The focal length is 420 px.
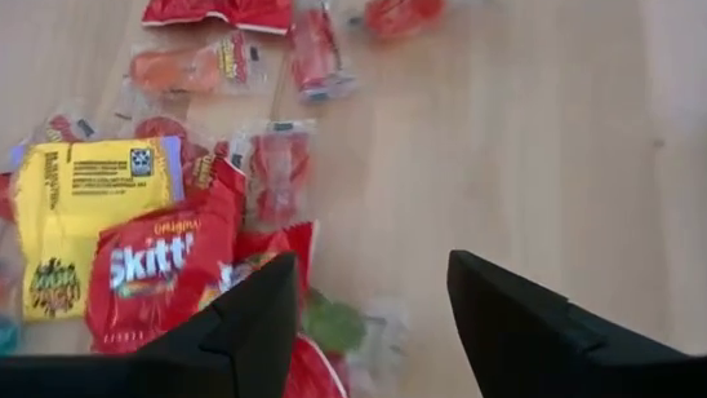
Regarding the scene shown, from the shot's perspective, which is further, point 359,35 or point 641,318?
point 359,35

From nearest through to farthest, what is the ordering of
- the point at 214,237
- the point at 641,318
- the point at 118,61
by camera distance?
1. the point at 214,237
2. the point at 641,318
3. the point at 118,61

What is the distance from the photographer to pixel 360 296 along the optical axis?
0.184 meters

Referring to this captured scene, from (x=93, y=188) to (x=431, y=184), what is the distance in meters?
0.152

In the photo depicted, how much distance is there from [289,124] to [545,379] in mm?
162

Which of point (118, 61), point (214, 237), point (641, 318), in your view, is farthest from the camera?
point (118, 61)

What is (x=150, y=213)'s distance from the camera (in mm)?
172

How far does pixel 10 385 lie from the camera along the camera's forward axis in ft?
0.109

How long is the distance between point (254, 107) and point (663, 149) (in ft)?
0.669

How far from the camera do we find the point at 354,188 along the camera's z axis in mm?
199

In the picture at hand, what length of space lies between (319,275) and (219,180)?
6.0 centimetres

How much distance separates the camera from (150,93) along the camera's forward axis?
20.4 cm

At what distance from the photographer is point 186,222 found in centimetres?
16.5

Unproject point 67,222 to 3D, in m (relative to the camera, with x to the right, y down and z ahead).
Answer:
(-0.122, 0.010, 0.171)

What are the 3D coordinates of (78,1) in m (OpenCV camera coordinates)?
(-0.155, -0.111, 0.224)

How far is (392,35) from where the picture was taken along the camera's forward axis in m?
0.226

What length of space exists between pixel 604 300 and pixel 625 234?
34 millimetres

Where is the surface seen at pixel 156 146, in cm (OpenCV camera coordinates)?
(-8.9, -2.4, 18.4)

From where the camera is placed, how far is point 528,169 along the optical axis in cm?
20.6

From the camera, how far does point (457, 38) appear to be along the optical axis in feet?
0.746

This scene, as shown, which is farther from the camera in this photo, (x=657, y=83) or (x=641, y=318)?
(x=657, y=83)

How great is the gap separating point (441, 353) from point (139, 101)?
0.186 metres
